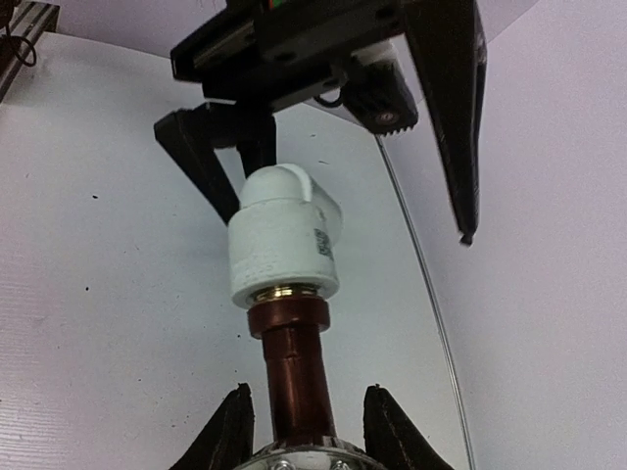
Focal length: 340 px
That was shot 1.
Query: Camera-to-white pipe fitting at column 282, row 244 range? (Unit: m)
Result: 0.107m
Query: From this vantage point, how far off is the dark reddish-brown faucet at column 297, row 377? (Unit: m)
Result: 0.094m
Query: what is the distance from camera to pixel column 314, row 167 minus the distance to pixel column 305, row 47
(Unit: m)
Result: 0.458m
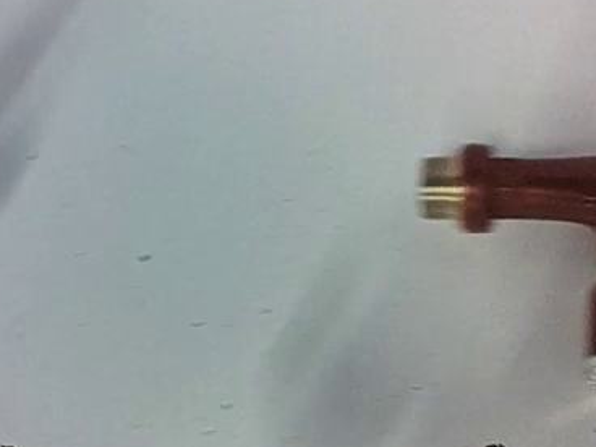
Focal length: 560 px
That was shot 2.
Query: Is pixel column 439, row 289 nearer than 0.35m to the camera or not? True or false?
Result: true
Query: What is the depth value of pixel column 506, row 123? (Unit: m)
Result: 0.185m
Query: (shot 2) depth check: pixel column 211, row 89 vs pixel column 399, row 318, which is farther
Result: pixel column 211, row 89
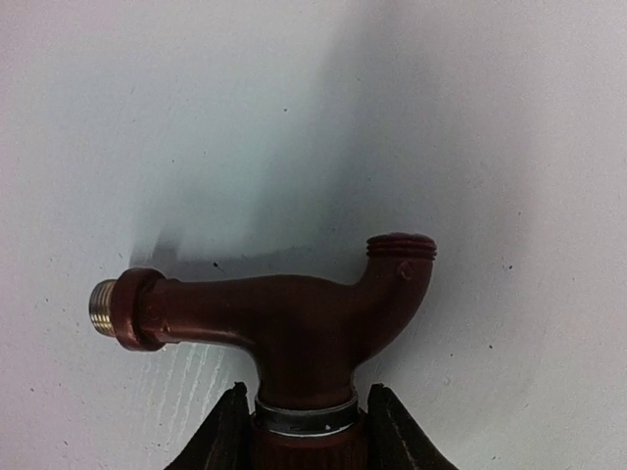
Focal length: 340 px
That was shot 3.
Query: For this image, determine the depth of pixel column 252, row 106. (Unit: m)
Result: 0.113m
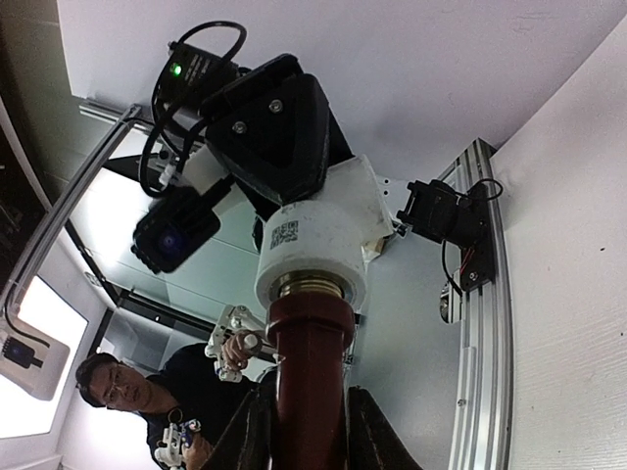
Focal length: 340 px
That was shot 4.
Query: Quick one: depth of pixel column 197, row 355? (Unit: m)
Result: 1.064m
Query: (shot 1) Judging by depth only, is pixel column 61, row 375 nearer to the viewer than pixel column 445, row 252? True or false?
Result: true
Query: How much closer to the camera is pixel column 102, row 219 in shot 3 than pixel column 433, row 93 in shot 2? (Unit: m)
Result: 0.080m
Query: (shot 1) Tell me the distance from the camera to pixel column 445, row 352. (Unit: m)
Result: 0.545m
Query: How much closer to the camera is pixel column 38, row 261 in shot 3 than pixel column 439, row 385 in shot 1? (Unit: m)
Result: 0.373m
